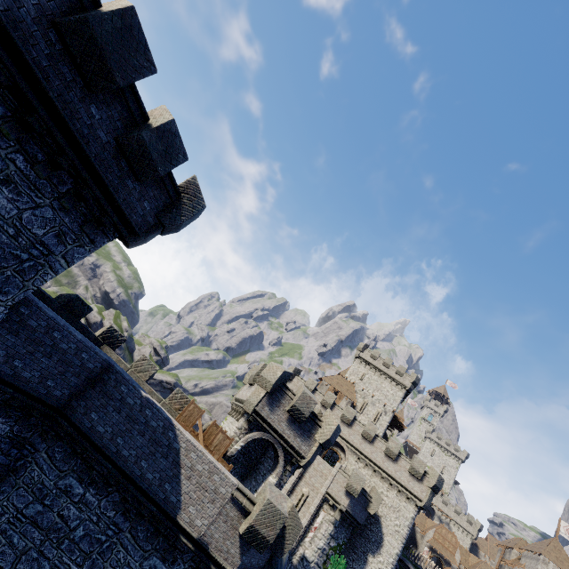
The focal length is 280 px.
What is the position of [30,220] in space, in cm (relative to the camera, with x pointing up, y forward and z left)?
(177, 793, 707)

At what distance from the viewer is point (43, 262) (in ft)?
28.3

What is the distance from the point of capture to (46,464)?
39.4 ft

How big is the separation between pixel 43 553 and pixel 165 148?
1611cm

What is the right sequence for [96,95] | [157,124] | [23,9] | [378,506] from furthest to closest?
[378,506] > [157,124] > [96,95] > [23,9]

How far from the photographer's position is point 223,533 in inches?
508

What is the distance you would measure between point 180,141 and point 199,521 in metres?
15.6

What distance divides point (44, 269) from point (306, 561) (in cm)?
3219

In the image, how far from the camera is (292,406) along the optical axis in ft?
63.1

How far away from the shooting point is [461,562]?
57812 mm

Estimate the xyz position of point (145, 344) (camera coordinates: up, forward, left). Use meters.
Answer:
(-16.40, 77.75, 38.02)

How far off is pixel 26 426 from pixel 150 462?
5321 millimetres

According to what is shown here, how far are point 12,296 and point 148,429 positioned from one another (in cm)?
811

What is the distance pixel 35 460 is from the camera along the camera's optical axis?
11.9m

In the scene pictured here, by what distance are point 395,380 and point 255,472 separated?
36800mm

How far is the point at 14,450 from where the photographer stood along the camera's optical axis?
11.7 m

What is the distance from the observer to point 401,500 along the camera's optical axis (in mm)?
31094

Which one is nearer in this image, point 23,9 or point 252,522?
point 23,9

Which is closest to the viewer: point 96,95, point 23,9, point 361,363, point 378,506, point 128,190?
point 23,9

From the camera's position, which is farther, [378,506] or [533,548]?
[533,548]

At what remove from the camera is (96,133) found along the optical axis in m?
7.77

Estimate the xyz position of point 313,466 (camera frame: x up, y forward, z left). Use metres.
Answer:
(-19.32, 30.23, -3.07)

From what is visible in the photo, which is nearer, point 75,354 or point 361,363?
point 75,354
